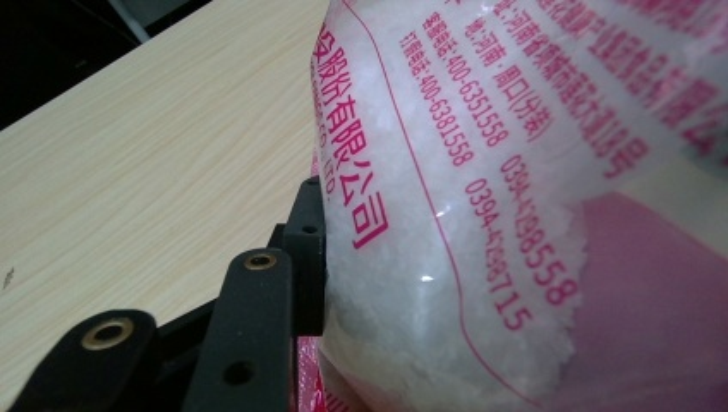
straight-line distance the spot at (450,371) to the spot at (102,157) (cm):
34.6
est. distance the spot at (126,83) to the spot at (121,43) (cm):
128.5
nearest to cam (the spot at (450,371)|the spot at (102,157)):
spot at (450,371)
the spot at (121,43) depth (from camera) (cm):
136.1
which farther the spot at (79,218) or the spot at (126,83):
spot at (126,83)
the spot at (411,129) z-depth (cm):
5.9
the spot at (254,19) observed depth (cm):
37.5
